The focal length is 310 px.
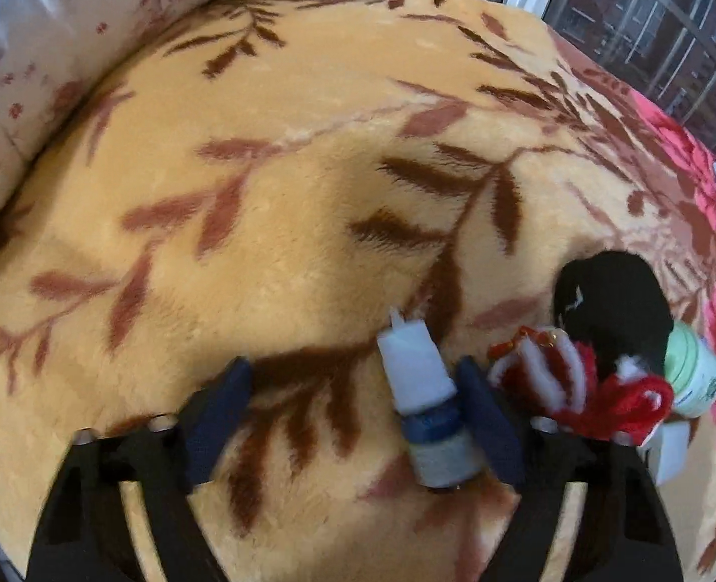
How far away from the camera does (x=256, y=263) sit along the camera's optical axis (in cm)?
11.8

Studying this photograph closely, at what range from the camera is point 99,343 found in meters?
0.098

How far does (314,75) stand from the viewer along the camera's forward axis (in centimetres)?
16.8

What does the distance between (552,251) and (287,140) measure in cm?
14.4

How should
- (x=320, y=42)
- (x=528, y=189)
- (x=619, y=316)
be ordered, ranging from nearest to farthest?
(x=619, y=316) → (x=528, y=189) → (x=320, y=42)

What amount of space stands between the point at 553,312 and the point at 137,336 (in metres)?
0.186

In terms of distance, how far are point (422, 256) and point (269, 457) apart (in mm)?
97

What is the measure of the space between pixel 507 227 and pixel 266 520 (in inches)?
6.27

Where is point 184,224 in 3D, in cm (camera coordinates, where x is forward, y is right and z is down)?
(12.1, -7.8, -2.9)

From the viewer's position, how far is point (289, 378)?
105 millimetres

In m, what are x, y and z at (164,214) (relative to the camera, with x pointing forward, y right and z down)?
(0.122, -0.091, -0.036)

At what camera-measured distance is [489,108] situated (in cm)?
17.1

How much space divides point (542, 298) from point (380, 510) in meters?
0.114

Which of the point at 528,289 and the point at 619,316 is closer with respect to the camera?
the point at 619,316

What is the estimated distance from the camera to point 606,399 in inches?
2.75

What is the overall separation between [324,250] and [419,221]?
1.69 inches

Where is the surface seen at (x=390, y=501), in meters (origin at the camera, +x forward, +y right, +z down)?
(0.092, 0.012, 0.076)

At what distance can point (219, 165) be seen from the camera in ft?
0.425

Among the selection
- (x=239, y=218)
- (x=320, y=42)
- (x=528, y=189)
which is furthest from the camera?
(x=320, y=42)

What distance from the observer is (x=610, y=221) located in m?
0.149

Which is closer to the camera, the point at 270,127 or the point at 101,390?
the point at 101,390

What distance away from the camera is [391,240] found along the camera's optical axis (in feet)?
0.407

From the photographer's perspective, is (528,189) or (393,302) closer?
(393,302)
